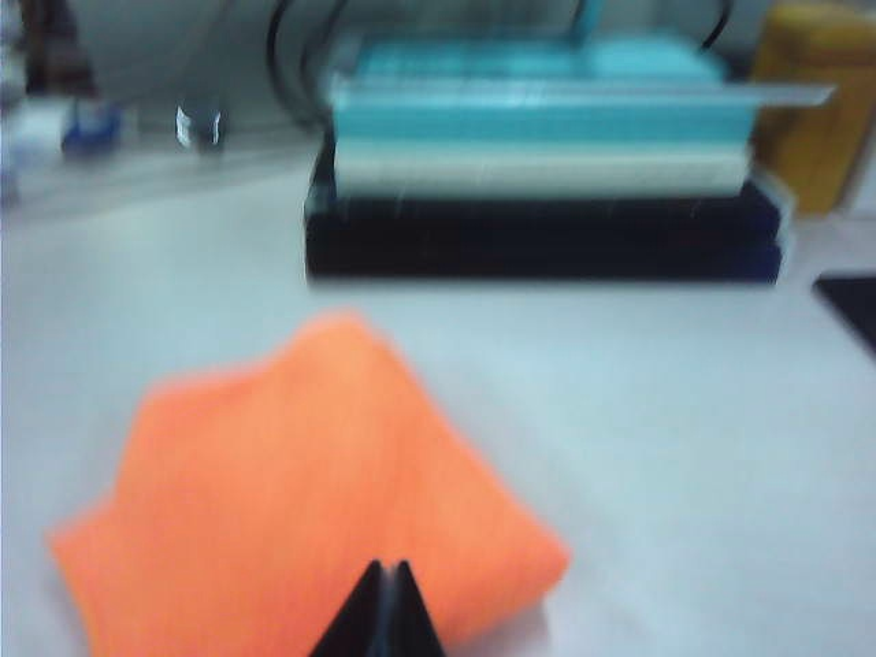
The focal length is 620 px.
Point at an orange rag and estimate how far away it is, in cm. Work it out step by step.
Location: (281, 472)
Edge pixels: (81, 612), (469, 447)
Apparent size = √((469 - 81)² + (612 - 447)²) = 422 px
True size ≈ 13.5 cm
Depth = focal length · true size / apparent size = 620 · 13.5 / 422 = 19.8 cm
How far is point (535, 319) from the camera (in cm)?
35.8
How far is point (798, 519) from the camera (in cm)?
25.2
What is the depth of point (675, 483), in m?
0.27
